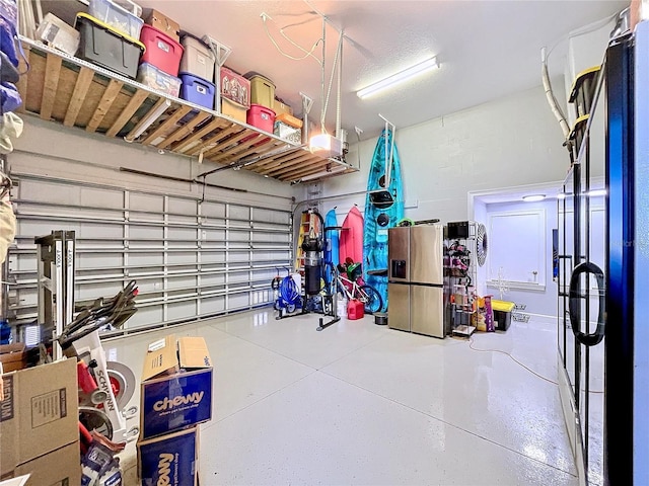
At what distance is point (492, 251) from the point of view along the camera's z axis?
18.3 feet

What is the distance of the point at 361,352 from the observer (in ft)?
11.1

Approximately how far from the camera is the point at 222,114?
3318mm

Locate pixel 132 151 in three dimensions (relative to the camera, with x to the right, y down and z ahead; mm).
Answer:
(-3046, -1454, 4266)

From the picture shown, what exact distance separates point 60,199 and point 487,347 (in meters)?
6.11

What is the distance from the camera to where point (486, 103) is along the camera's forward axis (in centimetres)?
445

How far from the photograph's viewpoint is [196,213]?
198 inches

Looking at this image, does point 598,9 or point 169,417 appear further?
point 598,9

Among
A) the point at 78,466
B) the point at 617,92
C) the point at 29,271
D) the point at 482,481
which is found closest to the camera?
the point at 617,92

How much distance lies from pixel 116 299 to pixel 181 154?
364 cm

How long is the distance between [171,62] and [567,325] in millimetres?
4641

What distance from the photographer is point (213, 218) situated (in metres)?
5.23

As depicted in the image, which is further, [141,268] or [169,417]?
[141,268]

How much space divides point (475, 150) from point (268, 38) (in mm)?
3609

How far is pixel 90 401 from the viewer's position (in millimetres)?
1725

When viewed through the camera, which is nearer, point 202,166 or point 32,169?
point 32,169

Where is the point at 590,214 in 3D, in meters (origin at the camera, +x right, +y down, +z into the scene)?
(1.36, -0.15, 1.38)

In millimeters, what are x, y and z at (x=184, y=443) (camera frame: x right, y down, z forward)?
(-718, 1028, 1375)

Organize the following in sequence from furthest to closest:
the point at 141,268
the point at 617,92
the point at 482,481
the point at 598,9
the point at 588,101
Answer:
the point at 141,268
the point at 598,9
the point at 588,101
the point at 482,481
the point at 617,92

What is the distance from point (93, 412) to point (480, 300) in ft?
15.7

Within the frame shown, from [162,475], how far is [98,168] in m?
4.29

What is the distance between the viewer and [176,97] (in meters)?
2.95

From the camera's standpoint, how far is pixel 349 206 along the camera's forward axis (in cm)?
607
